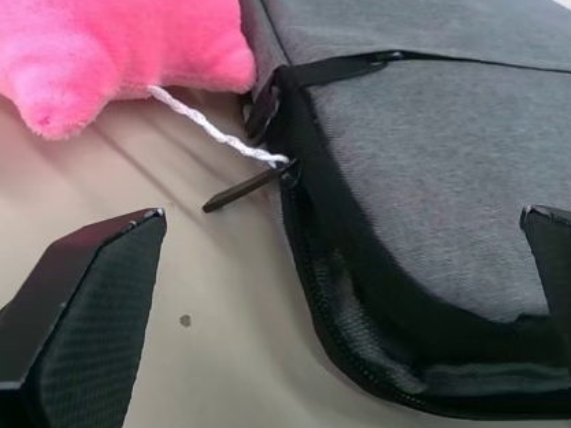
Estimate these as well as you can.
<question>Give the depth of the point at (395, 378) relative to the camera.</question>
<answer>Somewhere near 13.3 cm.</answer>
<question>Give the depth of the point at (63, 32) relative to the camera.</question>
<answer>Somewhere near 13.1 cm.</answer>
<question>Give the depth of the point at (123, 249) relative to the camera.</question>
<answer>Somewhere near 8.2 cm.</answer>
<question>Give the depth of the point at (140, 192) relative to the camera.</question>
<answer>Somewhere near 14.2 cm.</answer>
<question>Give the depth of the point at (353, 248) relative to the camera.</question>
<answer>Somewhere near 13.7 cm.</answer>
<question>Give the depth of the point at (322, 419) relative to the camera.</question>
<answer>Somewhere near 12.4 cm.</answer>
